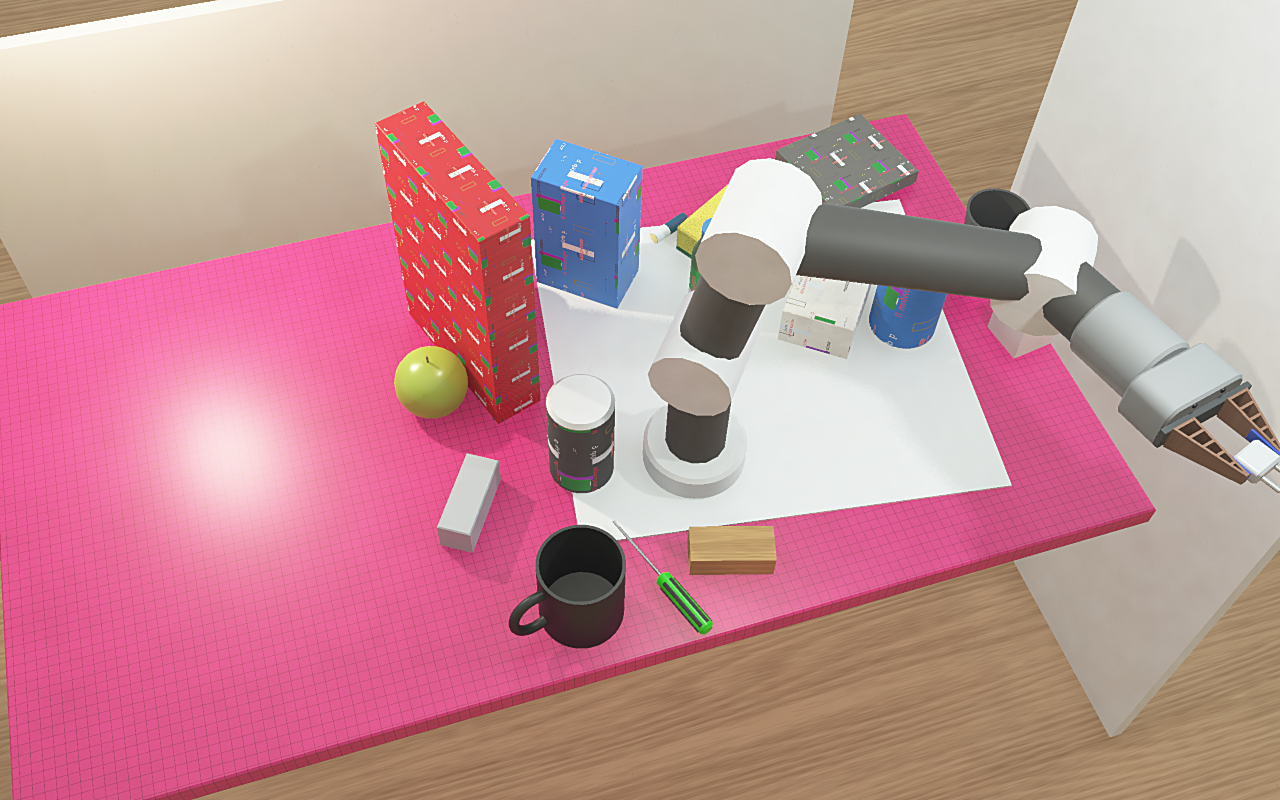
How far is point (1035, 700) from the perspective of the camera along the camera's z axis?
204.2cm

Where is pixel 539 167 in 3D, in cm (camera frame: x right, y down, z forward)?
(-10.5, -24.2, 137.5)

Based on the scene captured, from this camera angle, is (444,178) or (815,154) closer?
(444,178)

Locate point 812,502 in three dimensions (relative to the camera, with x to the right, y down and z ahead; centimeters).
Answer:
(17.5, 10.4, 134.2)

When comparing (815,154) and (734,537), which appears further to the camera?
(815,154)

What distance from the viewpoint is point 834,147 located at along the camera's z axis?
1.613 metres

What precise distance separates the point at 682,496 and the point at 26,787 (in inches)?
25.69

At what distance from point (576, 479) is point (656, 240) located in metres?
0.354

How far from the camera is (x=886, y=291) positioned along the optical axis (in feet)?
4.613

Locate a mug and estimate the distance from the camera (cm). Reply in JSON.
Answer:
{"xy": [577, 578], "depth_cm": 128.3}

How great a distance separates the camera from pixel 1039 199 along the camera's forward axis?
6.026ft

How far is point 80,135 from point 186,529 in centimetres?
55.4

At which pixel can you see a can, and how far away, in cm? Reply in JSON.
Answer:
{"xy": [581, 433], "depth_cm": 124.8}

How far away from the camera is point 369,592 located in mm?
1273

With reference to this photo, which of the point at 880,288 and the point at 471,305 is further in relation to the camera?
the point at 880,288

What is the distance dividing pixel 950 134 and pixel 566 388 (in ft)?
5.767

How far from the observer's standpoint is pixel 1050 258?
1165 mm

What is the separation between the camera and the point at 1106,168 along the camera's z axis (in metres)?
1.666

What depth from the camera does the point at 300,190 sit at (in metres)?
1.740
